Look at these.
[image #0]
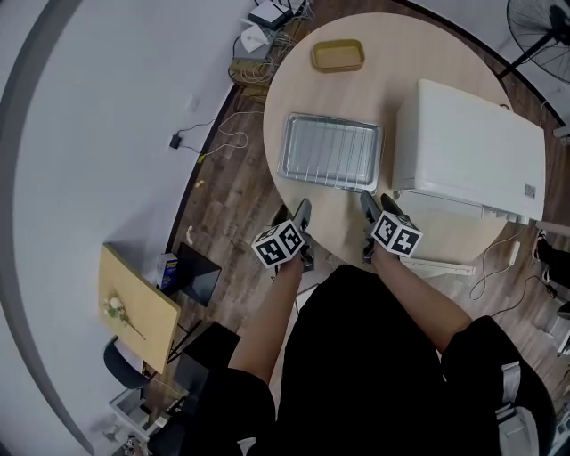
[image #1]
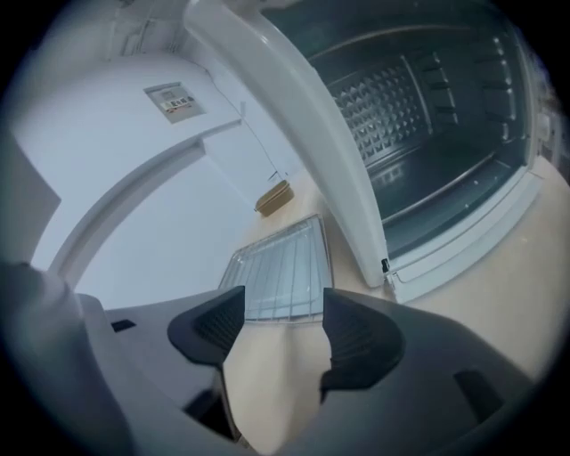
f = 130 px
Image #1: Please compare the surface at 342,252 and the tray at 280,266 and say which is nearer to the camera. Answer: surface at 342,252
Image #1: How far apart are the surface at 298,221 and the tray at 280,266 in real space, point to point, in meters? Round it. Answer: 0.12
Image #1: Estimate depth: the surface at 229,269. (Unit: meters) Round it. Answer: 0.40
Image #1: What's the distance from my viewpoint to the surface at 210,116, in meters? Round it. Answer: 1.06
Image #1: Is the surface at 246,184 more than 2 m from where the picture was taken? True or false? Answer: False.
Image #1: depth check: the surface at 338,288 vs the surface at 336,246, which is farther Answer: surface at 336,246
